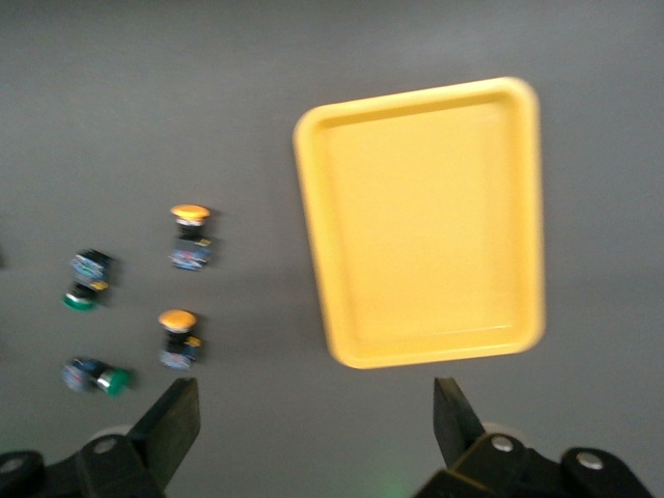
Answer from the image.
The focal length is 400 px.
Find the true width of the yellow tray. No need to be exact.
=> 11 inches.
